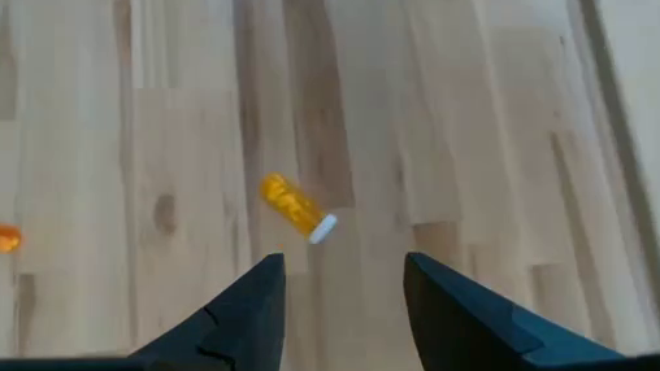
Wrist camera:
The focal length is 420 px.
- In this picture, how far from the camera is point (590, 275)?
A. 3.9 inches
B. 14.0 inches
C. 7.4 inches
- B
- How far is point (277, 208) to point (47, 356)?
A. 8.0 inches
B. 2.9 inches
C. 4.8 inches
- A
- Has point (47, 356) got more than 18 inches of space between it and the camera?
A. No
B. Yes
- A
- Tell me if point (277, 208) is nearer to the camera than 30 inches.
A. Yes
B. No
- A
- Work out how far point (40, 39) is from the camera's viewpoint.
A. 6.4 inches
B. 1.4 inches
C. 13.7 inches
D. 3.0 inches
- C
